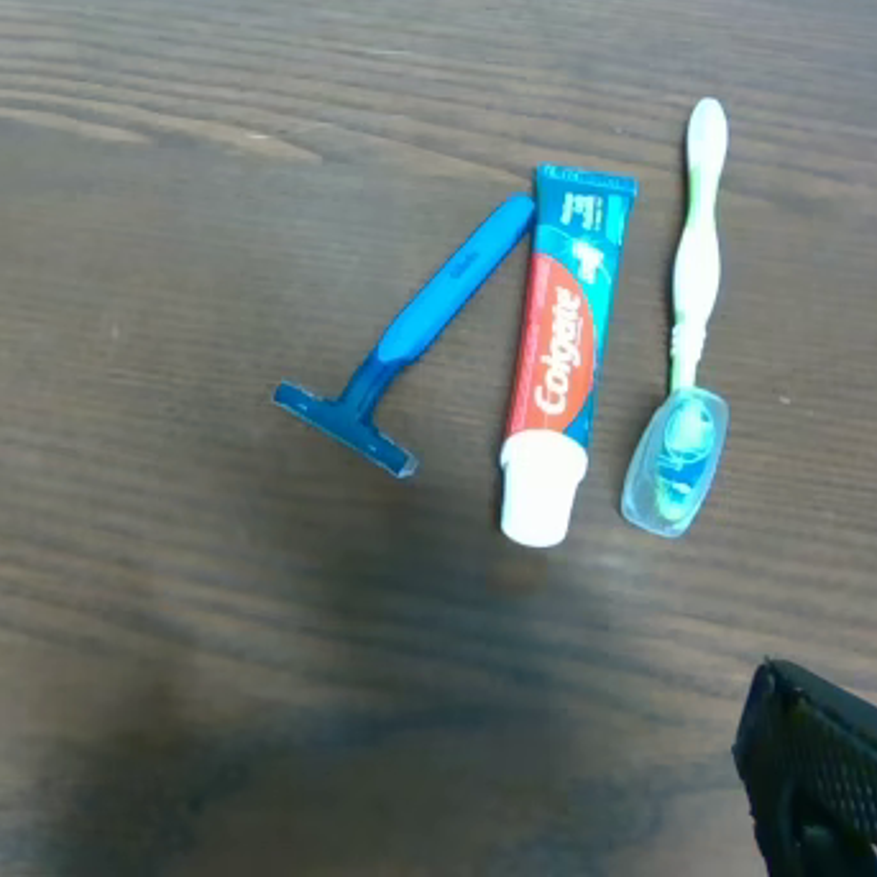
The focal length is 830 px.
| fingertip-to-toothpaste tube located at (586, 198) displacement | Right by 0.09 meters / up by 0.02 meters / forward by 0.21 meters. |
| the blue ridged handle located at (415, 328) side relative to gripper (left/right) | Right. |
